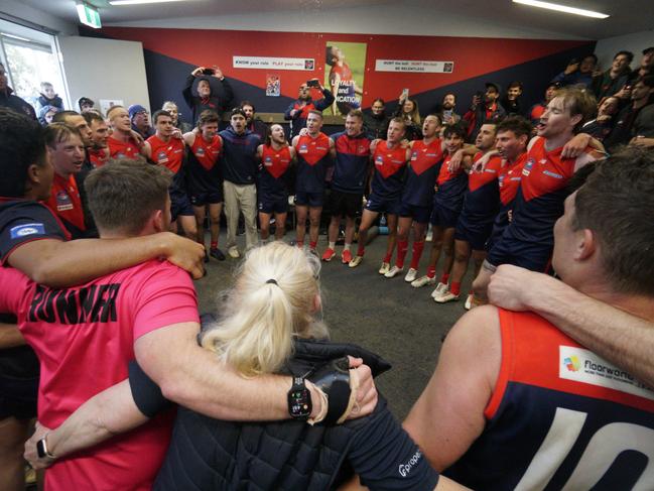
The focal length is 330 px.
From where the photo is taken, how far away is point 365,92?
7.38 meters

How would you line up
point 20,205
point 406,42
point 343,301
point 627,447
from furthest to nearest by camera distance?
point 406,42 > point 343,301 > point 20,205 > point 627,447

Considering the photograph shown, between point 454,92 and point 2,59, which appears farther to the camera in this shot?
point 454,92

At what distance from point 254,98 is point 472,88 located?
4815 mm

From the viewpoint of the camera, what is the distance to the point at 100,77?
672 cm

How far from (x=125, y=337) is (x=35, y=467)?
1.43ft

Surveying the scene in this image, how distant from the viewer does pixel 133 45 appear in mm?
6789

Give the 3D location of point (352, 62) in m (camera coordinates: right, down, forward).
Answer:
(0.55, -3.98, 7.20)

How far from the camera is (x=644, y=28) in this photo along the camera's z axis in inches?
230

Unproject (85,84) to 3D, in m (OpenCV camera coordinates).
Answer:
(-4.85, -3.24, 6.65)

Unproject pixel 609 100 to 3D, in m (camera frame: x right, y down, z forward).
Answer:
(3.42, -1.76, 4.02)

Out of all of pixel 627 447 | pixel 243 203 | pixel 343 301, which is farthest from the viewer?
pixel 243 203

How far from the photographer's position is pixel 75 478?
35.4 inches

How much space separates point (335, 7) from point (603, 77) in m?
5.15

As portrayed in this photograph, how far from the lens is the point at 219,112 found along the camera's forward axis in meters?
6.66

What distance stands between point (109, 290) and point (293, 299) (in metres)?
0.51

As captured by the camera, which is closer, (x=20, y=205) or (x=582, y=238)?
(x=582, y=238)

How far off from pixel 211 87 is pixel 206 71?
134 cm

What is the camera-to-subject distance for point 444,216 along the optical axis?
348 centimetres

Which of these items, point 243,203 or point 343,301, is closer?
point 343,301

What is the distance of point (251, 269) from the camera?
2.68ft

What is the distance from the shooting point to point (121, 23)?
6961 mm

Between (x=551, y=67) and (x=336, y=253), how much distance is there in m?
6.60
